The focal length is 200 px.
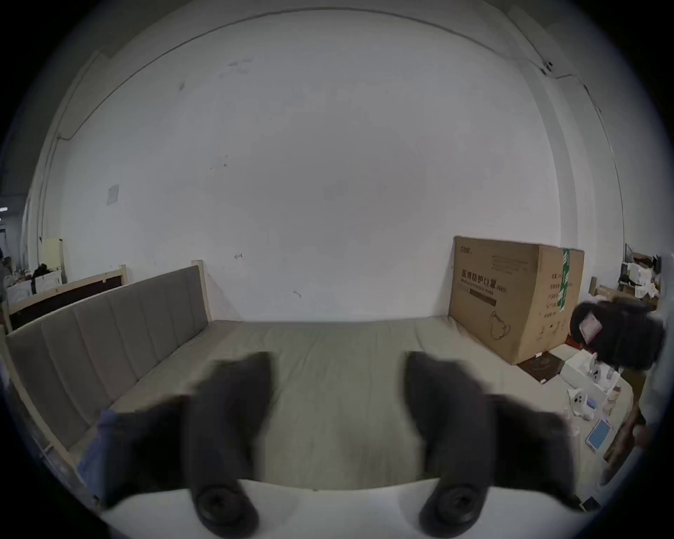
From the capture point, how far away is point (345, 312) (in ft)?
3.64

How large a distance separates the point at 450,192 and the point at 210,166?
56.54 inches

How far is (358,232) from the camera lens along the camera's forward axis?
1036 mm

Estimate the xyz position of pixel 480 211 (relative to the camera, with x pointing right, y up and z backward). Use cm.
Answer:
(90.7, 37.7, -102.3)

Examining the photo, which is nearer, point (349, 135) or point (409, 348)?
point (409, 348)

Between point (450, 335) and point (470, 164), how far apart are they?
1043 millimetres

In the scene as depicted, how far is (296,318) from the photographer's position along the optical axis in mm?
1108

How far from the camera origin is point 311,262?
1055 millimetres

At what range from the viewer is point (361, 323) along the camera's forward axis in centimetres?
107.2

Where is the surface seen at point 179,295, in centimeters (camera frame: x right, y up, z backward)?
(-79.4, -12.5, -79.5)

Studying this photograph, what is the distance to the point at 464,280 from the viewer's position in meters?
0.97

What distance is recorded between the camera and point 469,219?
1033mm

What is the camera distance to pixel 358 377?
62.9cm

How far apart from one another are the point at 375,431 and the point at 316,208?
0.98 m

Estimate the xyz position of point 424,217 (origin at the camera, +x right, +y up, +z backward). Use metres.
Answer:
(0.489, 0.298, -1.030)

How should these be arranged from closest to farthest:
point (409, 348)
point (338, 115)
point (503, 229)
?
1. point (409, 348)
2. point (338, 115)
3. point (503, 229)

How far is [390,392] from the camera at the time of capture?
0.54m

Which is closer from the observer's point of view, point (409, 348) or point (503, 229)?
point (409, 348)

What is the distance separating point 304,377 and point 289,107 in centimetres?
135.5

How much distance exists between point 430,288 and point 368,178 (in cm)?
72.5

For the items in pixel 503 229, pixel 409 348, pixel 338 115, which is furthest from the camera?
pixel 503 229

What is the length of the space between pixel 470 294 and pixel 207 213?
1542 millimetres
